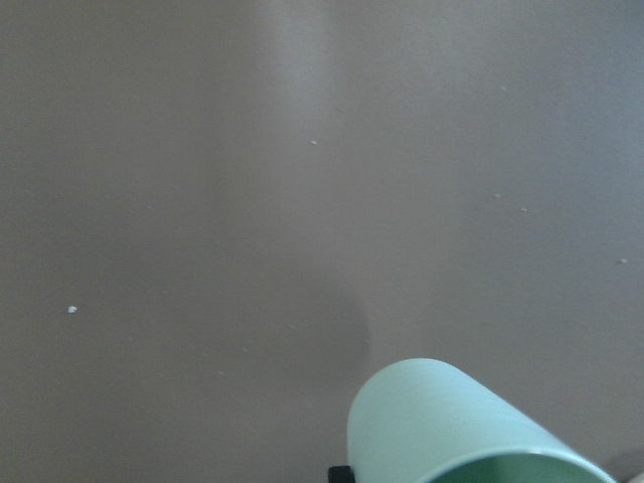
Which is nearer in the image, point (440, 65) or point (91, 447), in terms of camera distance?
point (91, 447)

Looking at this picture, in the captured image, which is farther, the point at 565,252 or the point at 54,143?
the point at 565,252

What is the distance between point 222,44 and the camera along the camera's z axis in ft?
0.852

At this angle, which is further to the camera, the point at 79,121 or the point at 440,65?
the point at 440,65

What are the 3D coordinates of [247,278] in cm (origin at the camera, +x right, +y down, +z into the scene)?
(-4.0, 1.8, 24.8)

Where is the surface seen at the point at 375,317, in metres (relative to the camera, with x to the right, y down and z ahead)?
(0.029, 0.040, 0.254)

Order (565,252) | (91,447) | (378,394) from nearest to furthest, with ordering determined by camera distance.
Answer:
(378,394) < (91,447) < (565,252)

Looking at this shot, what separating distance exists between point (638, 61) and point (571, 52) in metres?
0.046

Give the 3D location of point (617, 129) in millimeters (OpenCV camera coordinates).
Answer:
(179, -70, 283)

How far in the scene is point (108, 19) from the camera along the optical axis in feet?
0.832

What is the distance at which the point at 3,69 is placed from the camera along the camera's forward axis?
244 millimetres

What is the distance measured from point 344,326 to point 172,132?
139mm

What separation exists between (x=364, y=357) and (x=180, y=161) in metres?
0.144

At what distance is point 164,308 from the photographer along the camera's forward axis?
0.792 feet

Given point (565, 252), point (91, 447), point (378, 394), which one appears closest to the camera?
point (378, 394)

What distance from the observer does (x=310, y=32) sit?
267mm

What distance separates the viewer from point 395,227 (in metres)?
0.260

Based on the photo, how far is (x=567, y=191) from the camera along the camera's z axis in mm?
275

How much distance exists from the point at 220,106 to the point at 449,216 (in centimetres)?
14.1

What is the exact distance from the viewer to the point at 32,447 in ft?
0.746

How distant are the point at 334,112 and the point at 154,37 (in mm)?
106

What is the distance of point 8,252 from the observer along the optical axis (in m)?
0.235

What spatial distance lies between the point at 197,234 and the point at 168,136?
56mm
